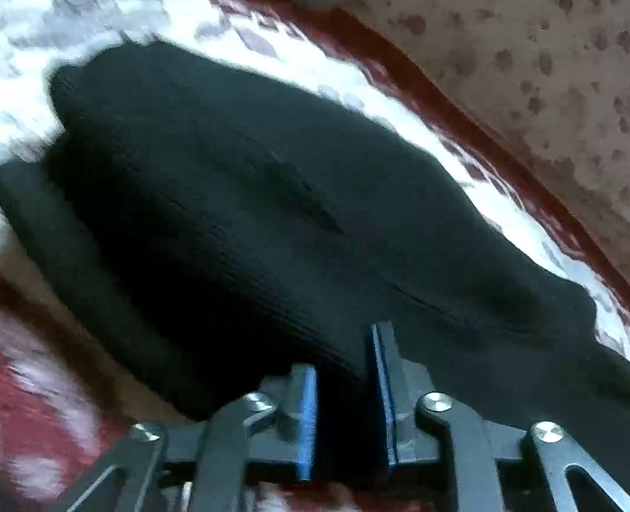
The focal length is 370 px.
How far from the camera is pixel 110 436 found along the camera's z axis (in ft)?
0.32

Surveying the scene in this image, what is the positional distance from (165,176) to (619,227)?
0.57m

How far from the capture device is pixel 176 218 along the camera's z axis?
0.10m

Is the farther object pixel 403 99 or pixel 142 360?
pixel 403 99

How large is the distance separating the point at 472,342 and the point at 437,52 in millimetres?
360

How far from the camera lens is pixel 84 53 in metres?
0.17

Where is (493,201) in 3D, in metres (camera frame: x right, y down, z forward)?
(0.151, -0.046, 0.282)

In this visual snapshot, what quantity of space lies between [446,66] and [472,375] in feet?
1.21

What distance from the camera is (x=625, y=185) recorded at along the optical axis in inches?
14.62

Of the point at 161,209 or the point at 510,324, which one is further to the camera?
the point at 510,324

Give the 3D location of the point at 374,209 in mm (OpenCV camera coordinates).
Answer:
(24, -19, 146)

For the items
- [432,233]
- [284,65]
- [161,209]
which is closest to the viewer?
[161,209]

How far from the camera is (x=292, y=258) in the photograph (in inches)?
4.30

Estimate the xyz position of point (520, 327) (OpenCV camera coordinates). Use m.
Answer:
(0.105, 0.038, 0.164)

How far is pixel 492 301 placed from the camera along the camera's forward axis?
6.33 inches

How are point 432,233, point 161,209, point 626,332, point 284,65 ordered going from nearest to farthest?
point 161,209 < point 432,233 < point 284,65 < point 626,332

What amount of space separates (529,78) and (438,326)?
1.266ft

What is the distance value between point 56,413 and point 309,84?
239 mm

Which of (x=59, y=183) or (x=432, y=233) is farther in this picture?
(x=432, y=233)

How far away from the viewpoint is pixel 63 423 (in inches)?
3.58

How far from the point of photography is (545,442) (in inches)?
2.33

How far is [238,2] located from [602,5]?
476 mm

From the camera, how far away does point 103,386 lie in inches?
4.06
